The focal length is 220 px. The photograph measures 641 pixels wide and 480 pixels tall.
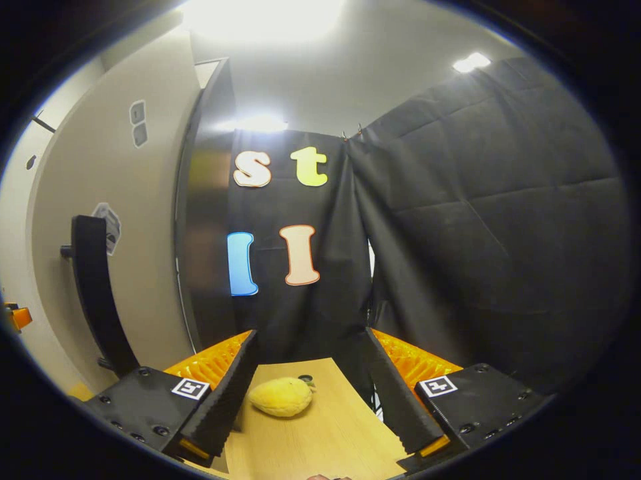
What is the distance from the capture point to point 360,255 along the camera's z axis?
918mm

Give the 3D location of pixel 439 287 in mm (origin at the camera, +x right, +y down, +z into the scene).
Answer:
(370, 162, 569)

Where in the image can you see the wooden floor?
(316, 433)

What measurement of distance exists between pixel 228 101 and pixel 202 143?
250mm

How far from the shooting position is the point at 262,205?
2.900ft

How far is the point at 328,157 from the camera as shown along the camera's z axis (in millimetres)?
1087

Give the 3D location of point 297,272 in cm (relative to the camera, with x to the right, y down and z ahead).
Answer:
(-9.6, 15.4, 87.6)

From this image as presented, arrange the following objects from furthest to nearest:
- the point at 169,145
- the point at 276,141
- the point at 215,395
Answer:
the point at 276,141 > the point at 169,145 > the point at 215,395

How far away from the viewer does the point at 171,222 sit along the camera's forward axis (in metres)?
0.246

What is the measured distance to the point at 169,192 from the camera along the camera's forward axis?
0.239 m

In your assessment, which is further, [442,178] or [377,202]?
[377,202]

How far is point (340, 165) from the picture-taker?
1.093 metres

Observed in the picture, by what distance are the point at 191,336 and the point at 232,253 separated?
56.0 centimetres

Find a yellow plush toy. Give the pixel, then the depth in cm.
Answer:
(280,396), 40.9 cm

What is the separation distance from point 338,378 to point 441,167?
90.1cm

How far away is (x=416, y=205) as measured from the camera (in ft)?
2.213

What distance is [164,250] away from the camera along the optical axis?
0.759 feet

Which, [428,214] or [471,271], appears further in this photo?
[428,214]

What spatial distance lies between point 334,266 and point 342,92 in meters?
2.048
